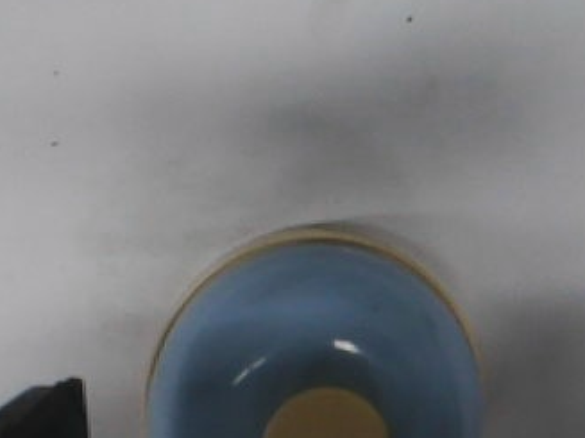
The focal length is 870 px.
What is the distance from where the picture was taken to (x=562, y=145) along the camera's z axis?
0.580ft

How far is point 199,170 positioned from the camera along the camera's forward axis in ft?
0.578

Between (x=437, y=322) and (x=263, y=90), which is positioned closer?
(x=437, y=322)

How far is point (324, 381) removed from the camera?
0.138m

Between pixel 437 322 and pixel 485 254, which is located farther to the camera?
pixel 485 254

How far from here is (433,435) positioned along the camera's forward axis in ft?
0.468

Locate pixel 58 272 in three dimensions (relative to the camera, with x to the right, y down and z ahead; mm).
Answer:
(-46, 11, 176)

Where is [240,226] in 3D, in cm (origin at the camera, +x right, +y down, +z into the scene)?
(-1.0, 0.1, 17.6)

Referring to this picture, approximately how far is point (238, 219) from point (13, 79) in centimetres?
5.1

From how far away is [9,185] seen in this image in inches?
6.92

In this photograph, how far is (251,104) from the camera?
0.176 m

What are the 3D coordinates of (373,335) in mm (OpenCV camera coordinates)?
(13, 19, 142)

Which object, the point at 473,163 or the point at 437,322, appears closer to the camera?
the point at 437,322

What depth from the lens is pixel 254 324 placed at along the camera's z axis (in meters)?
0.145

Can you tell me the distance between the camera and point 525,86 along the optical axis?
17.7 centimetres

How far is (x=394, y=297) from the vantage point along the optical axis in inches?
5.78

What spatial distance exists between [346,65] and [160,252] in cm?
5.3

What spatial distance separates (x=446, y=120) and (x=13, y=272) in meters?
0.091

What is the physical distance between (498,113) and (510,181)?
1.4 centimetres

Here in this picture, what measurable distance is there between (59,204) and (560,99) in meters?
0.102

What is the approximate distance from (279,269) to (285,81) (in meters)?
0.044
